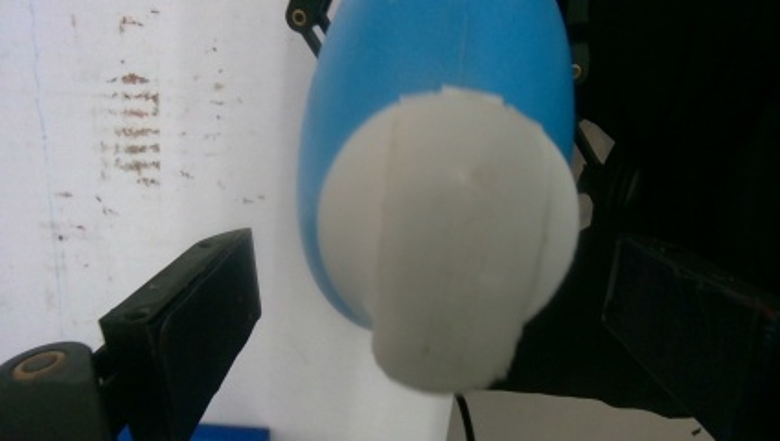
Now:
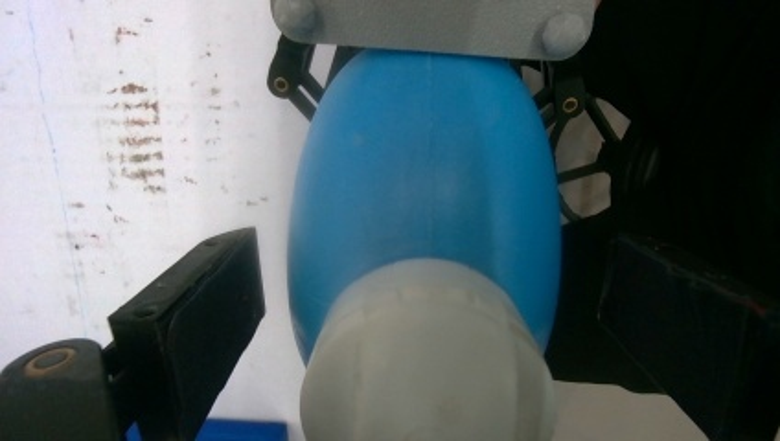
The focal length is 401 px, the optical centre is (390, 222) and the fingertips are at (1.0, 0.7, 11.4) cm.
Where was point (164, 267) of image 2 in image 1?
[155, 265]
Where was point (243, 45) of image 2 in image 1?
[251, 42]
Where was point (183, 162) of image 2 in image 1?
[180, 156]
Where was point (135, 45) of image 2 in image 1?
[139, 35]
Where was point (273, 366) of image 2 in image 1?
[256, 370]
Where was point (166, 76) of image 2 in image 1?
[169, 68]
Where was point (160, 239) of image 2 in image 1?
[151, 233]
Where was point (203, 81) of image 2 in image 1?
[207, 76]
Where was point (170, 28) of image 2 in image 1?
[177, 21]
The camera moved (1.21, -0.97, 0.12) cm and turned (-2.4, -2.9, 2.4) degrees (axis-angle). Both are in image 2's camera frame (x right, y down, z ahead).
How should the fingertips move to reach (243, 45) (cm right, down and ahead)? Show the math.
In image 1: (251, 42)
Lens distortion: small
Corrected for the turn = (251, 42) rotated by (2.4, 2.9, -2.4) degrees = (263, 30)
Parallax in x = 263 - 243 = 20 px
Pixels from centre = 263 - 390 = -127 px
Depth = (focal length · move right - pixels from centre · move ahead) / parallax = (401 · 1.21 - (-127) · 0.12) / 20 = (485.21 - (-15.24)) / 20 = 500.45 / 20 = 25.0 cm
Right of the camera ≈ -9.2 cm
Down from the camera ≈ -11.2 cm
From the fingertips = (right, down, depth) - fingertips = (-9.2, -11.2, 25.0) - (1.0, 0.7, 11.4) = (-10.2, -11.9, 13.6) cm
Would closing now pinch that exact spot? no
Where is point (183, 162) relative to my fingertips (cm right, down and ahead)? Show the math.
In image 1: (180, 156)
Lens distortion: small
Corrected for the turn = (180, 156) rotated by (2.4, 2.9, -2.4) degrees = (201, 149)
Parallax in x = 201 - 183 = 18 px
Pixels from centre = 201 - 390 = -189 px
Depth = (focal length · move right - pixels from centre · move ahead) / parallax = (401 · 1.21 - (-189) · 0.12) / 18 = (485.21 - (-22.68)) / 18 = 507.89 / 18 = 28.2 cm
Right of the camera = (x - centre x) · depth / focal length = (183 - 390) · 28.2 / 401 = -14.6 cm
Down from the camera = (y - centre y) · depth / focal length = (162 - 222) · 28.2 / 401 = -4.2 cm
From the fingertips = (right, down, depth) - fingertips = (-14.6, -4.2, 28.2) - (1.0, 0.7, 11.4) = (-15.6, -4.9, 16.8) cm
Would closing now pinch that exact spot? no
